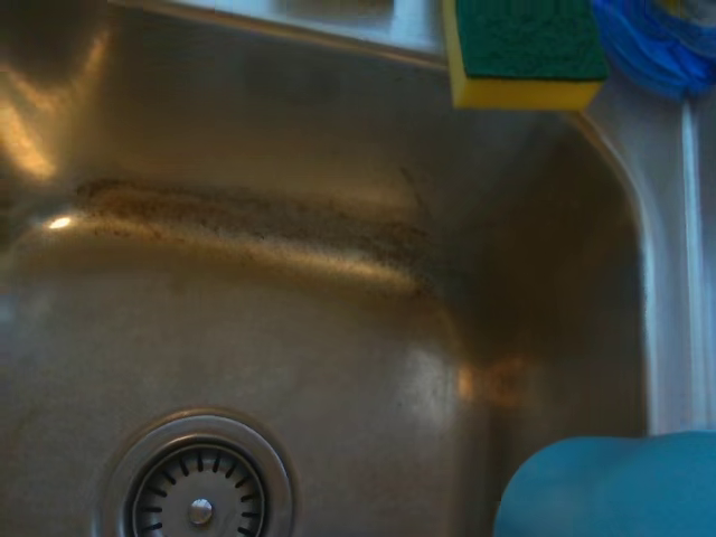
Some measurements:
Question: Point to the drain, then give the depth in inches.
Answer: (200, 490), 16.2 in

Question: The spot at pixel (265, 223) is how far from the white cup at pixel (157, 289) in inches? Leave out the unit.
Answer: not in frame

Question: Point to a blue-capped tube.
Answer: not in the image

